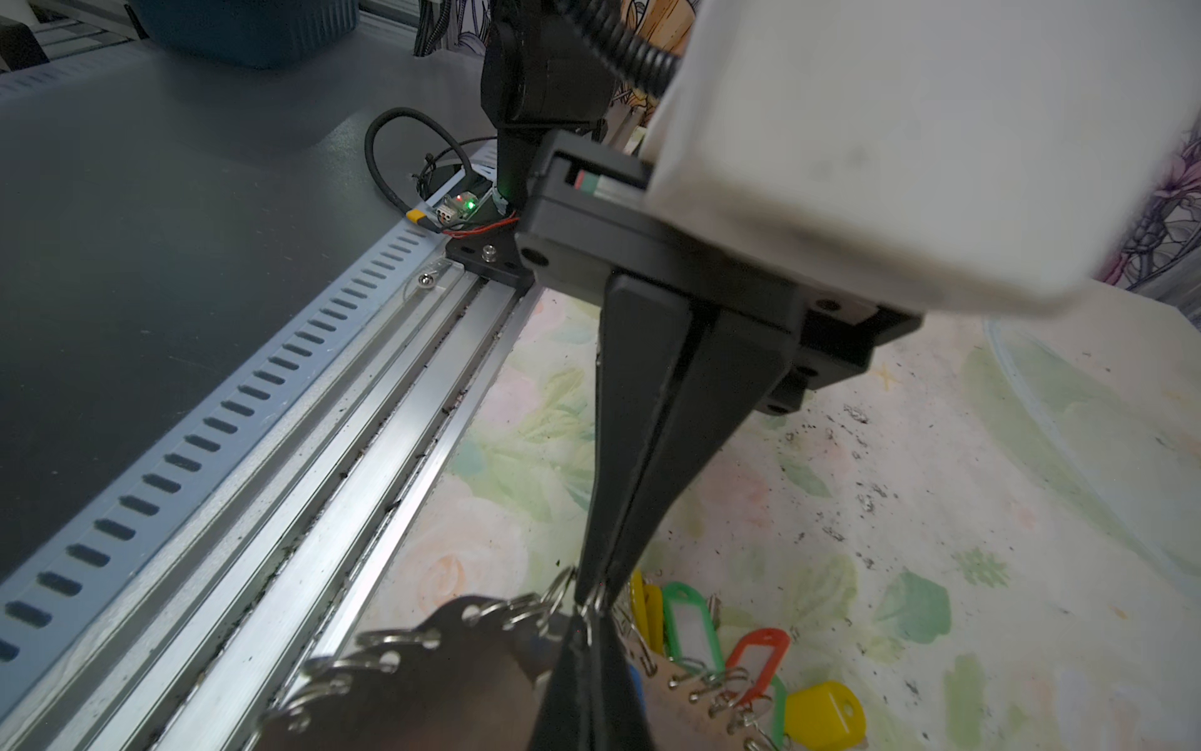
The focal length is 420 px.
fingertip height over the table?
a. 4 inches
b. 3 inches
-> a. 4 inches
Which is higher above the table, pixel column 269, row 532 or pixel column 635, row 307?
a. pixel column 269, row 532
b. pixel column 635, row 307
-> b. pixel column 635, row 307
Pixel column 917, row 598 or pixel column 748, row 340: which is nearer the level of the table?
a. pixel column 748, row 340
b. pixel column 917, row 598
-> b. pixel column 917, row 598
